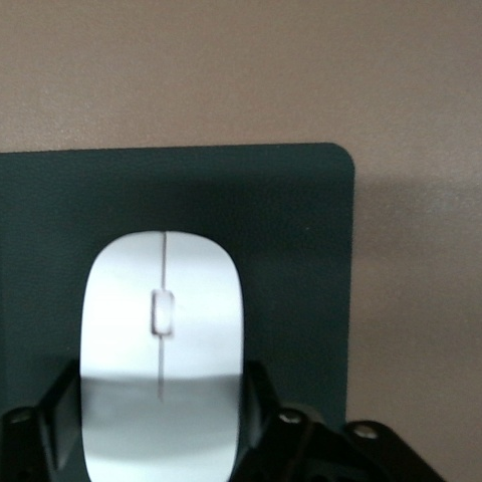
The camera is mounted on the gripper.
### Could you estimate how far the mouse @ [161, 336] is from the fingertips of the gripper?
4.1 cm.

